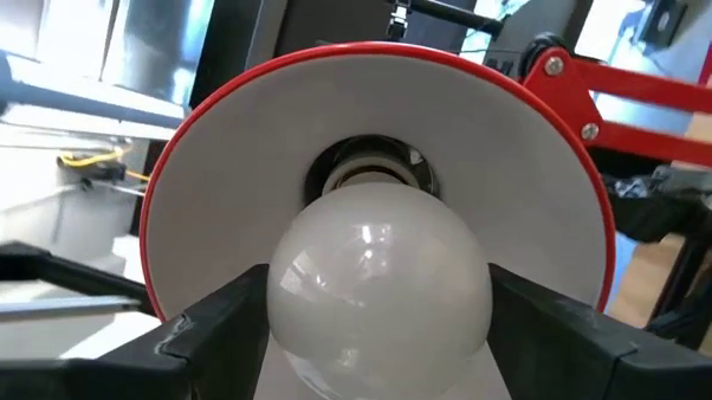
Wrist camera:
Prompt: If the picture loses rows of pixels from its bottom, does the white lightbulb @ 375,290 outlast the socket @ 369,169? Return JSON.
Response: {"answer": "no"}

Prompt: When painting this scene from back to front, would the white lightbulb @ 375,290 be painted after the socket @ 369,169? Return JSON.
Response: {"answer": "yes"}

Prompt: With y measured upward from the image's bottom edge, which of the socket @ 369,169 or the white lightbulb @ 375,290 comes first when sorting by y ascending? Return JSON.
Response: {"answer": "the white lightbulb"}

